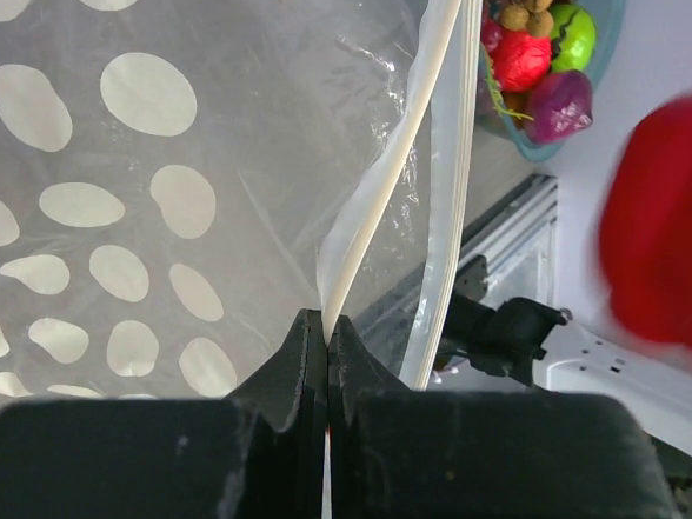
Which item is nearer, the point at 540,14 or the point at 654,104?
the point at 540,14

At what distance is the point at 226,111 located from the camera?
0.977 ft

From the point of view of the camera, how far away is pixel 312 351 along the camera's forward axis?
10.4 cm

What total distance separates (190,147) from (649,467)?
11.89 inches

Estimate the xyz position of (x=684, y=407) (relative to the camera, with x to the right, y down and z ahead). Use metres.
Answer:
(0.289, 0.127, 0.398)

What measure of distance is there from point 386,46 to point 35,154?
234 millimetres

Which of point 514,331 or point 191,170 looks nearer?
point 191,170

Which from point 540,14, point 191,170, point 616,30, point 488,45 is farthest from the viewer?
point 616,30

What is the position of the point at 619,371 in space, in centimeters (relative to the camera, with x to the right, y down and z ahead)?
(25.7, 10.5, 43.7)

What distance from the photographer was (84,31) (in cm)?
24.9

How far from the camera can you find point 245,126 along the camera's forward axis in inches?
12.03

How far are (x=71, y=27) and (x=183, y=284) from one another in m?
0.165

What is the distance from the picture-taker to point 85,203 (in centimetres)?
27.6

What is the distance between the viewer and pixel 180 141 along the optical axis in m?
0.291

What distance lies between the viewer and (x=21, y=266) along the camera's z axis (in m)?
0.268

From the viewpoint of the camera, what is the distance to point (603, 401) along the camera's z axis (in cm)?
3.5

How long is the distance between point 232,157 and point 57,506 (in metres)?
0.297
